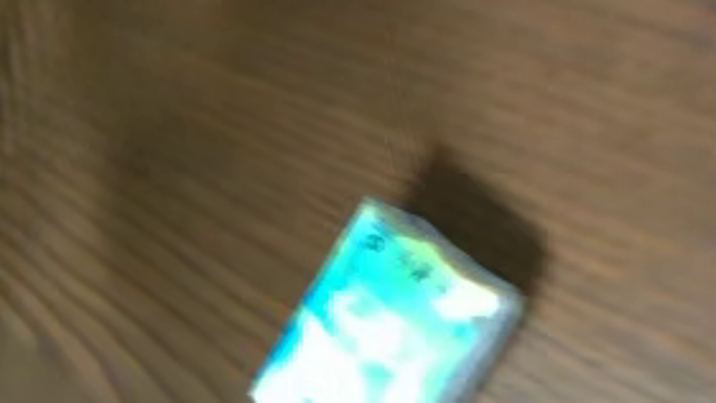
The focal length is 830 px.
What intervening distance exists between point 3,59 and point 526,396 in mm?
305

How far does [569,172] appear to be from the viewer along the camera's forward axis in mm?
247

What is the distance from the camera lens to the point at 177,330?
0.323m

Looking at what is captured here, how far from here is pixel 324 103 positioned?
298 mm

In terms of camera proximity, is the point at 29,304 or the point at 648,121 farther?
the point at 29,304

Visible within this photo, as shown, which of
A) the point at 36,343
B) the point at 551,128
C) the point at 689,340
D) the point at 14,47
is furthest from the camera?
the point at 14,47

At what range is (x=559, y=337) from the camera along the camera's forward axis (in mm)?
243

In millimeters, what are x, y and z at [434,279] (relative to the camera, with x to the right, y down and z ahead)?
(21, 21, 230)

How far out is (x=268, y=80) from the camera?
0.314 m

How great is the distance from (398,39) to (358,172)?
0.048m

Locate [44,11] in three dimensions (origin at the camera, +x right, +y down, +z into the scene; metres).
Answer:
(-0.151, -0.092, 0.396)

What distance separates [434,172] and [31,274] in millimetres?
204

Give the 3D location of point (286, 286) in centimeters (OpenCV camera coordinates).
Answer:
(-2.5, 3.0, 29.8)

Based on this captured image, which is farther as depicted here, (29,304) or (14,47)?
(14,47)

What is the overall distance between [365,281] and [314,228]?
2.30 inches

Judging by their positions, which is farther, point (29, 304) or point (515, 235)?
point (29, 304)

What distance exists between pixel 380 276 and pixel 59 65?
8.79 inches

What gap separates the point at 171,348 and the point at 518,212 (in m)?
0.149

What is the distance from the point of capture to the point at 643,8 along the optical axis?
9.45 inches

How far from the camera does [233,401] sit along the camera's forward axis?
11.98 inches

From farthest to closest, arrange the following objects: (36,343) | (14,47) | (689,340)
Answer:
(14,47), (36,343), (689,340)

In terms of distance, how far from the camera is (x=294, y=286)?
0.973 ft

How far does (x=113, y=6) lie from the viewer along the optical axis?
369 mm
